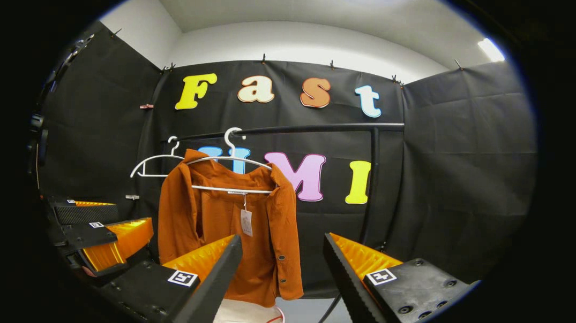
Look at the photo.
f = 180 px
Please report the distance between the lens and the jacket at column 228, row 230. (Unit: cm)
Looks like 46.3 centimeters.
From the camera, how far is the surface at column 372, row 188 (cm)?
31.1 centimeters.
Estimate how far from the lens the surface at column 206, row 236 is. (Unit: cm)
Around 39.8 centimeters.
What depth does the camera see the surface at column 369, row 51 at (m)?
About 1.184 meters from the camera.
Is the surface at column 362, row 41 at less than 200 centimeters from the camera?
Yep
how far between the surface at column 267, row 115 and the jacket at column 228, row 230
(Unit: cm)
~80.7 centimeters
